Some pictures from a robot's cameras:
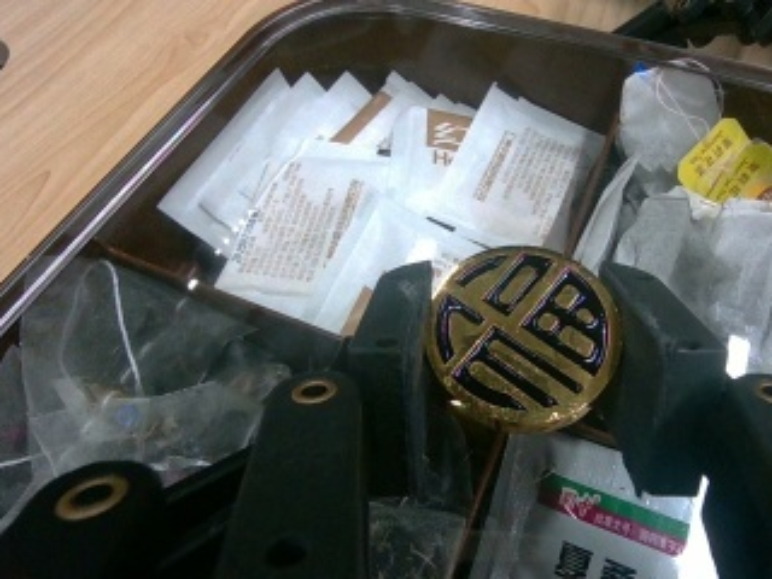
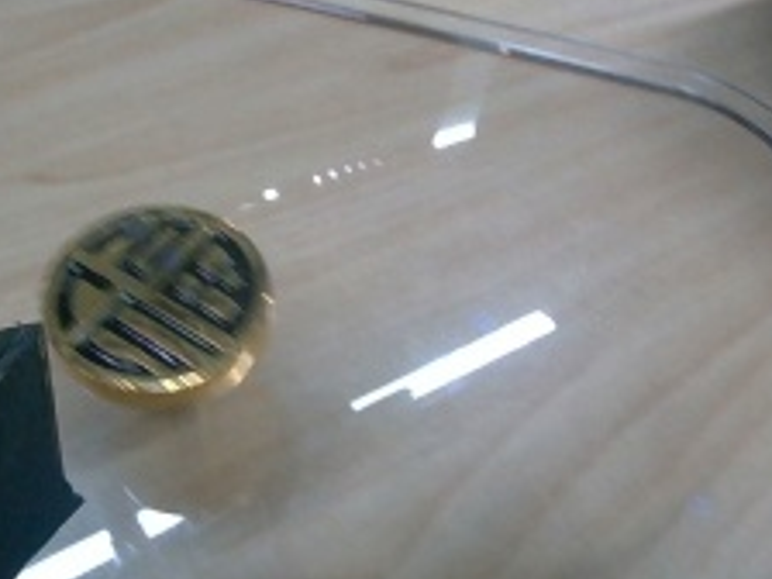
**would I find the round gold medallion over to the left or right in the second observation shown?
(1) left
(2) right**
(1) left

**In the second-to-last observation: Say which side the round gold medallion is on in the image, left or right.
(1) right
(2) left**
(1) right

